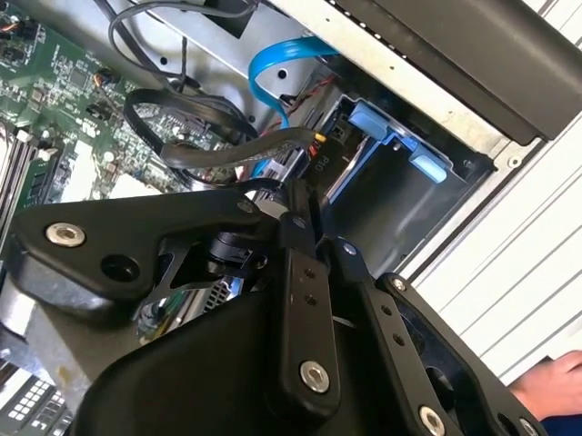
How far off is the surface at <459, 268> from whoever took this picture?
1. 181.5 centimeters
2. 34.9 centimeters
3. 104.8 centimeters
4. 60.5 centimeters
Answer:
2.
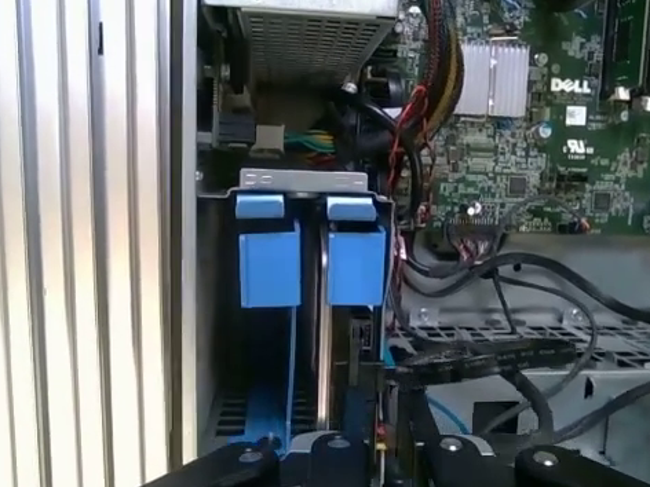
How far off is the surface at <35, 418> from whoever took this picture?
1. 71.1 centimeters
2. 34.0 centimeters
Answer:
2.
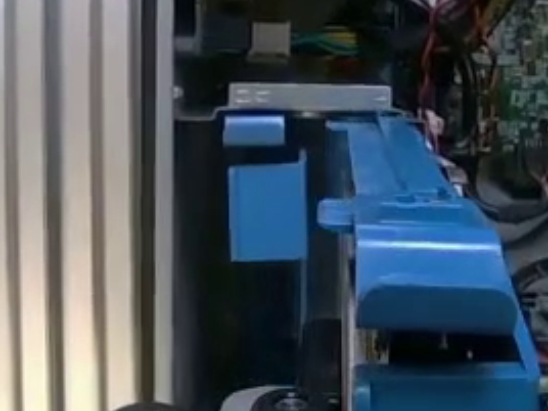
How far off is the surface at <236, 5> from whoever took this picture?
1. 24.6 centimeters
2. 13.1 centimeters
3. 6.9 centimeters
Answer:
1.
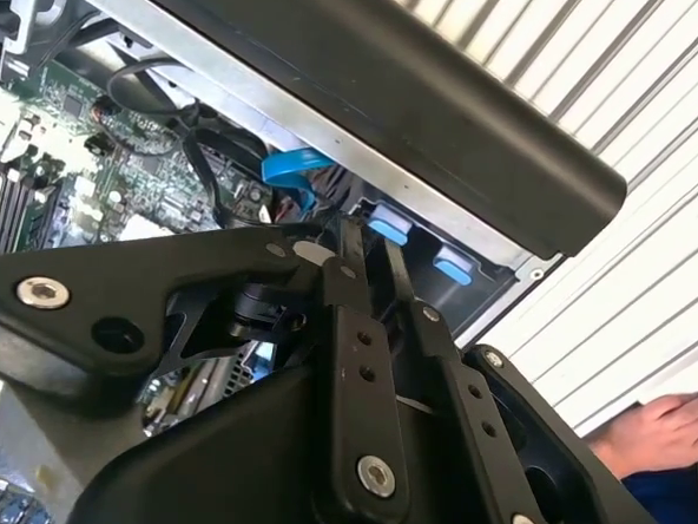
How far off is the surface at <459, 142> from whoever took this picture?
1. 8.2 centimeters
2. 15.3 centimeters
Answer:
2.
